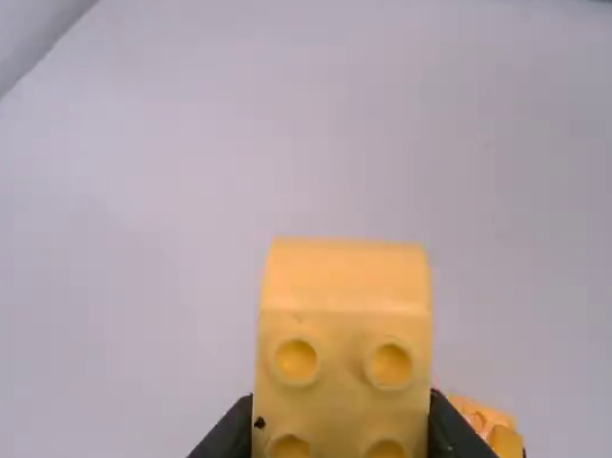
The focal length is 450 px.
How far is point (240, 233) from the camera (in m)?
0.279
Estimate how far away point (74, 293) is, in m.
0.270
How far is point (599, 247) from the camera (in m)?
0.256
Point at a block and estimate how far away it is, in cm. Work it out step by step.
Position in the image: (342, 390)
Opposite edges: (257, 364), (429, 371)
Apparent size = sqrt((429 - 257)^2 + (371 - 364)^2) = 172 px
Physical size: about 3.1 cm
Depth = focal length * physical size / apparent size = 450 * 3.1 / 172 = 8.1 cm
